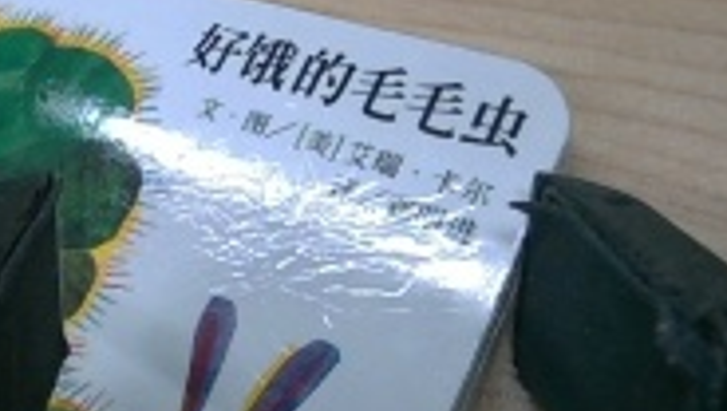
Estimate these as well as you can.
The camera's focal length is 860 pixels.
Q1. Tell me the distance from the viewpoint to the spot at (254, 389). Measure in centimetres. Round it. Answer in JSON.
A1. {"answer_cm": 11}

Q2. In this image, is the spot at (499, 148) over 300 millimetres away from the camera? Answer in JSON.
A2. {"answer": false}

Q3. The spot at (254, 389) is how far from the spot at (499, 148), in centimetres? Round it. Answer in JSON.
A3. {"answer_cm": 4}

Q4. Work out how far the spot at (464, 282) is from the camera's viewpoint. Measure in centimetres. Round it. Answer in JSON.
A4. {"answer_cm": 9}

